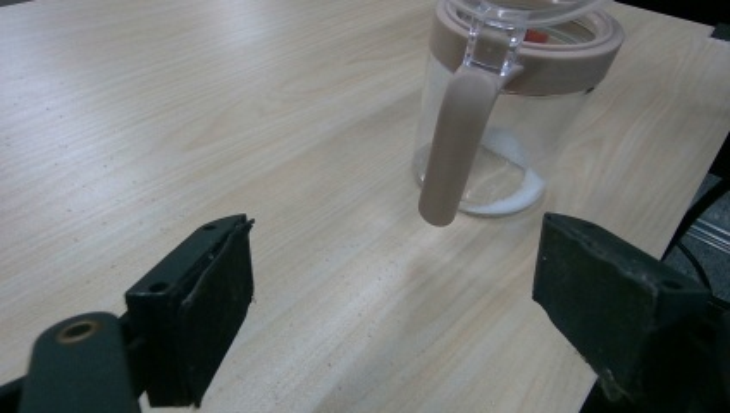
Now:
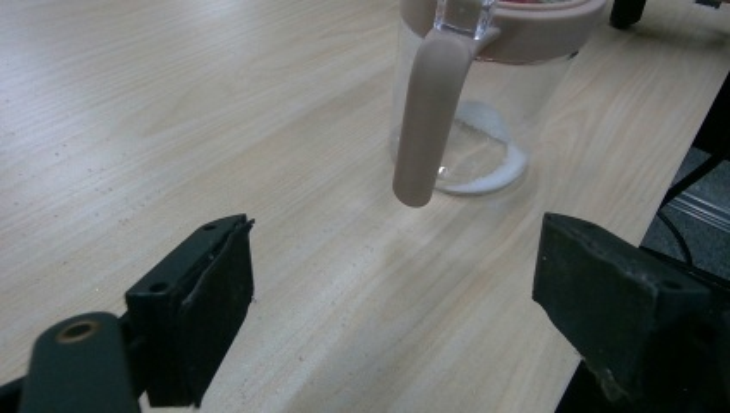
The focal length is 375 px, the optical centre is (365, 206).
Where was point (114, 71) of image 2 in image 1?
[156, 90]
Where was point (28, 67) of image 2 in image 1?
[80, 86]
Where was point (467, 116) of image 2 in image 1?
[488, 141]
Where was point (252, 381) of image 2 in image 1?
[284, 383]
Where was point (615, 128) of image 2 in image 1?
[630, 156]
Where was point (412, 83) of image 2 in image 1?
[442, 112]
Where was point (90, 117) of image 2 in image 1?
[134, 133]
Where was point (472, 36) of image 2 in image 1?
[499, 73]
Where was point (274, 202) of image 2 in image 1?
[304, 217]
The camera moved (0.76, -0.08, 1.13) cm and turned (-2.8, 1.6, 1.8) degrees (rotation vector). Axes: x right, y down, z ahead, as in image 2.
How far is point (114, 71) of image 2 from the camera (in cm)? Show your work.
In image 1: (156, 90)
Lens distortion: small
Corrected for the turn = (156, 90) rotated by (2.8, -1.6, -1.8) degrees = (135, 75)
Shift in x = 135 - 114 = 21 px
Pixels from centre = 135 - 365 = -230 px
Depth = (focal length * move right - pixels from centre * move ahead) / shift = (375 * 0.76 - (-230) * 1.13) / 21 = (285 - (-259.9)) / 21 = 544.9 / 21 = 25.9 cm
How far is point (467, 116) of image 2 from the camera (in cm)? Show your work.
In image 1: (488, 141)
Lens distortion: small
Corrected for the turn = (488, 141) rotated by (2.8, -1.6, -1.8) degrees = (475, 119)
Shift in x = 475 - 467 = 8 px, too small to triangulate
Depth ≈ 15.8 cm
